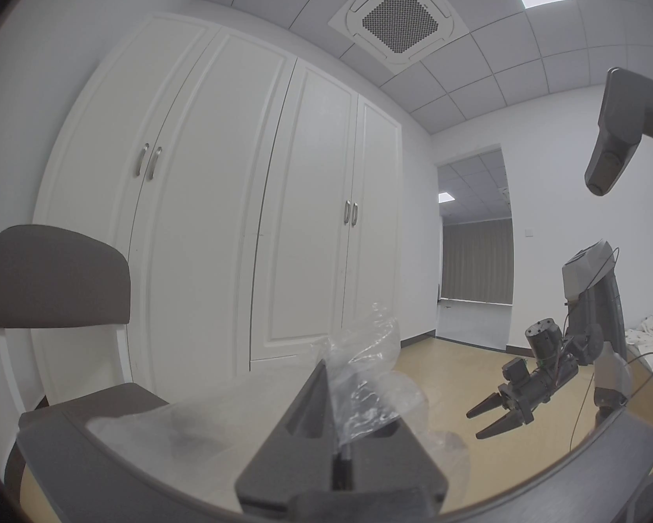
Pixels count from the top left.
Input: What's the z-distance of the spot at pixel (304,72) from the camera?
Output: 74.5 centimeters
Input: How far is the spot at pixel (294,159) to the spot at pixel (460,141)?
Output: 271.0 centimeters
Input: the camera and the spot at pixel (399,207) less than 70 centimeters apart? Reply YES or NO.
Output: NO
